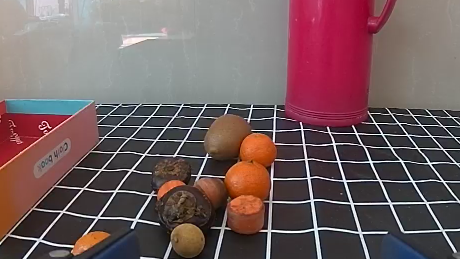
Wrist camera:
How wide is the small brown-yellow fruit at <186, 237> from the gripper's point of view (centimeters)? 2.5
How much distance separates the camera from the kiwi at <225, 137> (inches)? 16.1
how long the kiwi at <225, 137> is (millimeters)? 57
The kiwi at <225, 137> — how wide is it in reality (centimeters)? 4.1
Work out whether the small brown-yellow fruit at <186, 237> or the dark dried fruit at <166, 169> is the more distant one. dark dried fruit
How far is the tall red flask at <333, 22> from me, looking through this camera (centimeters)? 49.4
